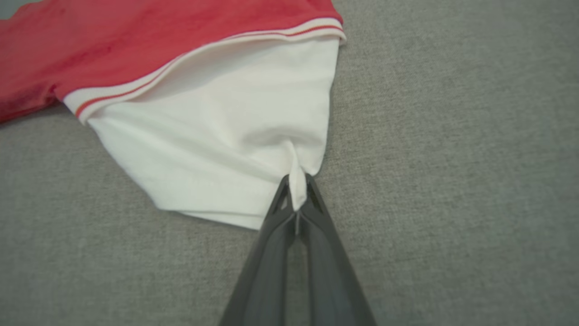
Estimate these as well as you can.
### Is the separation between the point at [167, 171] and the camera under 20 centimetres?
Yes.

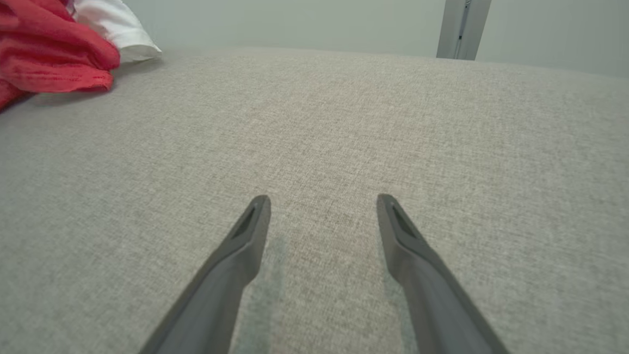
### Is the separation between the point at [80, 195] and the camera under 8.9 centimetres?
No.

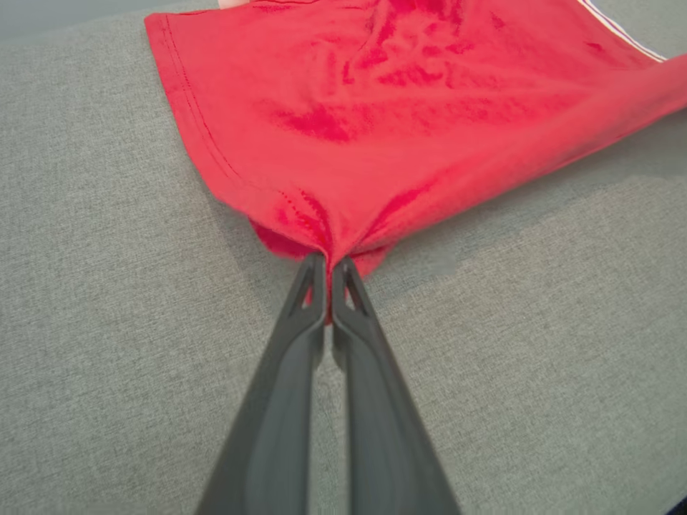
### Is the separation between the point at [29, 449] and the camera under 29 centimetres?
Yes.

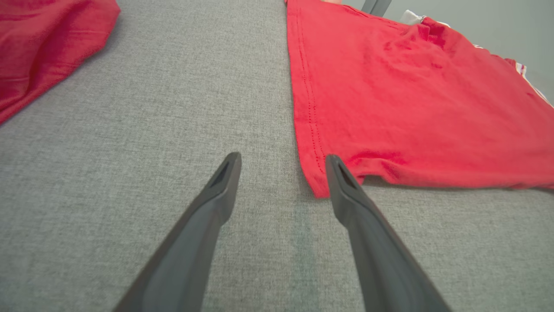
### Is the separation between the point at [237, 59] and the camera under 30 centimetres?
Yes.

